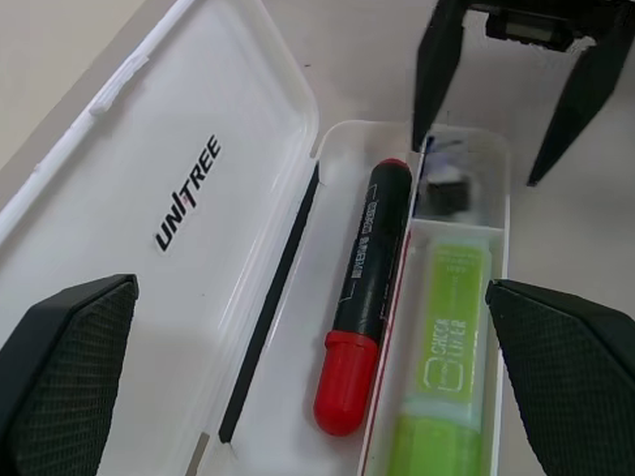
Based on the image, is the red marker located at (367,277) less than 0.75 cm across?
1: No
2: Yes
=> 1: No
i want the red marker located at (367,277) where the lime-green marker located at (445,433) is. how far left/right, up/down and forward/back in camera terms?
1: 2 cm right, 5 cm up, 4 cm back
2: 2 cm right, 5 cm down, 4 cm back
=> 2: 2 cm right, 5 cm down, 4 cm back
